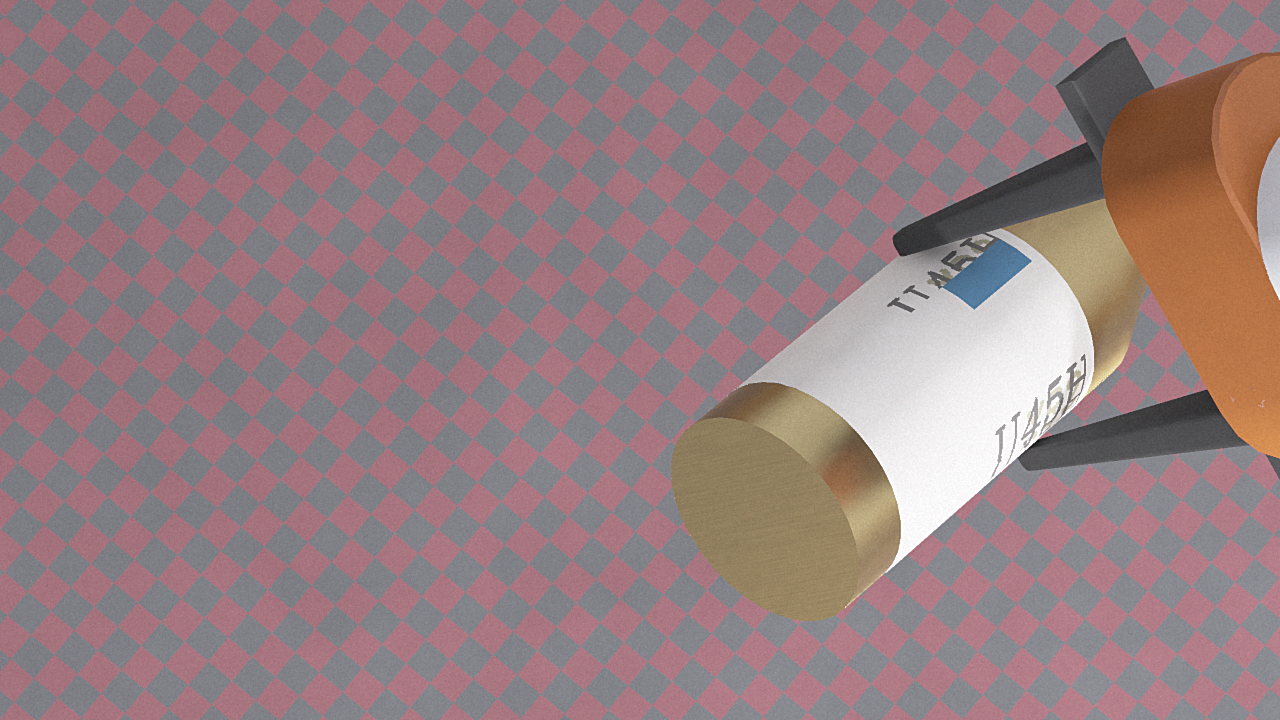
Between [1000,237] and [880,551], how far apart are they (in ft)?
0.277

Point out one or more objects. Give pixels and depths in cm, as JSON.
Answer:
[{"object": "bottle", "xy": [903, 407], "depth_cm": 103.6}]

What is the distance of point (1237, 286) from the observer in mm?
984

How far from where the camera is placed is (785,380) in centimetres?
103.7

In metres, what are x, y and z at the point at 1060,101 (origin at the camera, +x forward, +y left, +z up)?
(1.415, -0.123, 0.076)

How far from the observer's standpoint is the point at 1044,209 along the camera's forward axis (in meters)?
1.031

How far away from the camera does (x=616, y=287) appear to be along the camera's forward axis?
140.9 cm

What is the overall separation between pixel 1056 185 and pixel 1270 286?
6.5 centimetres

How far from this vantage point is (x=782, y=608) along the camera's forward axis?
1.051 meters

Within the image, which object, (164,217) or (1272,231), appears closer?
(1272,231)

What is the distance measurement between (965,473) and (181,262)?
422 mm

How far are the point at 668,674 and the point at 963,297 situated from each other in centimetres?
35.6

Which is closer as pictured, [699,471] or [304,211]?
[699,471]

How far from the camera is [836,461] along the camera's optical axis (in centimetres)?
102.2

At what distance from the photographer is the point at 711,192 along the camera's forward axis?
1.413m

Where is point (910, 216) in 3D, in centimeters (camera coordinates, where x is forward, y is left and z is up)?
(141.1, -7.9, 4.2)

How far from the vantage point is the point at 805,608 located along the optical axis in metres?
1.046

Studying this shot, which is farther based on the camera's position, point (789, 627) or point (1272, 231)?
point (789, 627)
